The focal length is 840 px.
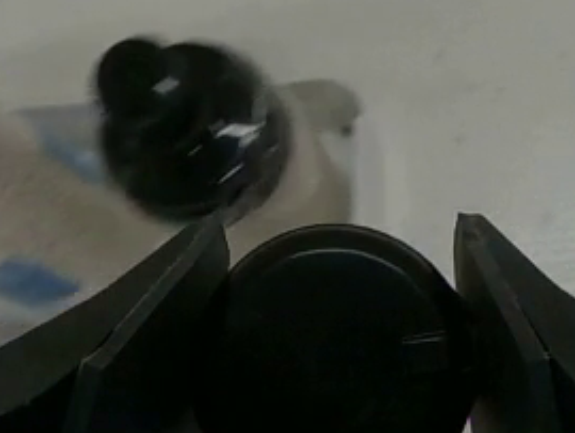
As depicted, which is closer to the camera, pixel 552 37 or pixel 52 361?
pixel 52 361

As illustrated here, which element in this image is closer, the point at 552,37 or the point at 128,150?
the point at 128,150

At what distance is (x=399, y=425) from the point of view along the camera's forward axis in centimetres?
11.7

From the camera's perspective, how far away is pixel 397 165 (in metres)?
0.350

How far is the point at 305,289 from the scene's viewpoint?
0.401 ft

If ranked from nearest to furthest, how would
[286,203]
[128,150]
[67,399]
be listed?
[67,399]
[128,150]
[286,203]

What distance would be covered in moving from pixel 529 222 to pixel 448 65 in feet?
0.257

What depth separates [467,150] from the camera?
1.129ft

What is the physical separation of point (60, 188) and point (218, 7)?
129 millimetres

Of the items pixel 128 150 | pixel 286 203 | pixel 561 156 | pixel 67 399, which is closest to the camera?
pixel 67 399

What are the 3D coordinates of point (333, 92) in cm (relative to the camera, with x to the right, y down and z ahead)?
(2.0, -5.5, 36.7)

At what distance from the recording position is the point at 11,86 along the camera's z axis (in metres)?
0.414

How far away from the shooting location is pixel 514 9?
0.356 m

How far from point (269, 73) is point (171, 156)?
0.146m

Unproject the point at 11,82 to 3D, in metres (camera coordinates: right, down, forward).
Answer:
(-0.133, -0.066, 0.414)

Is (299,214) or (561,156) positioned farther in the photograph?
(561,156)

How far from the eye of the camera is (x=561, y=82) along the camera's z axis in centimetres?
34.1

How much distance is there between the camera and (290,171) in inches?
11.12

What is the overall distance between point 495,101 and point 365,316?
24.7cm

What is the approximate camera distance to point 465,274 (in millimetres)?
127

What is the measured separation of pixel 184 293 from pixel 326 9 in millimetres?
286

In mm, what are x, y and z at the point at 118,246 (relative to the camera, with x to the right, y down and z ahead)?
(-69, 11, 355)
